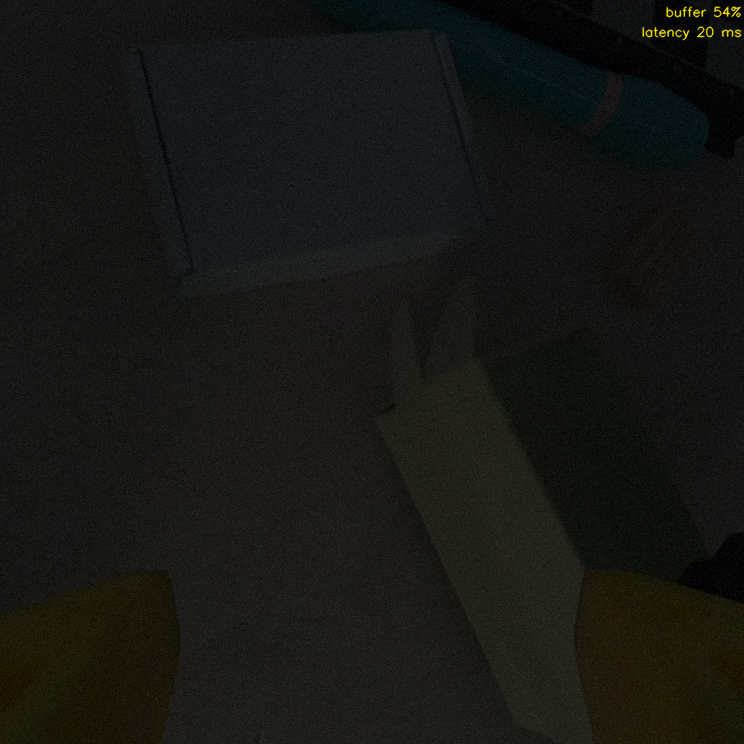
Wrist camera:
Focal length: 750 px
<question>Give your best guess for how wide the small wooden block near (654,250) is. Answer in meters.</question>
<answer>0.032 metres</answer>
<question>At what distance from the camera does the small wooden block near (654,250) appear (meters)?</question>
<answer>0.423 metres</answer>
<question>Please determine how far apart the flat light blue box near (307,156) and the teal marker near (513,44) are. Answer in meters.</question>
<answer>0.140 metres</answer>
